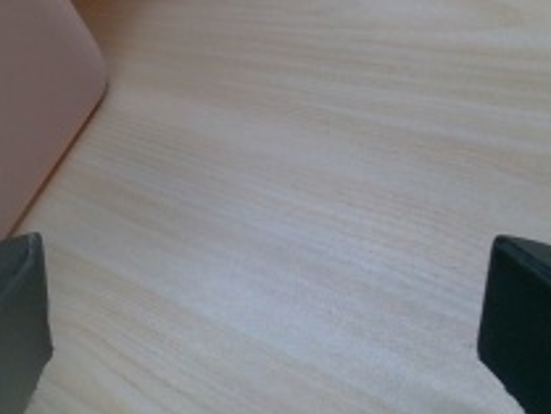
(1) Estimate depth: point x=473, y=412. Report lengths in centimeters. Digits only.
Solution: 14.2
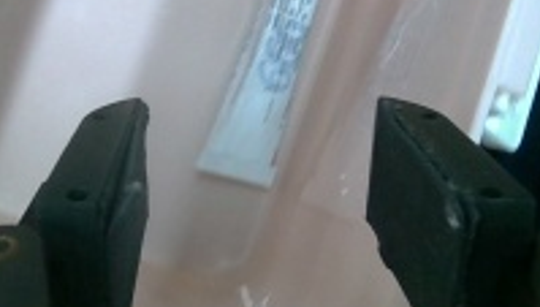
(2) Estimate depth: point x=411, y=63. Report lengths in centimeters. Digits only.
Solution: 19.6
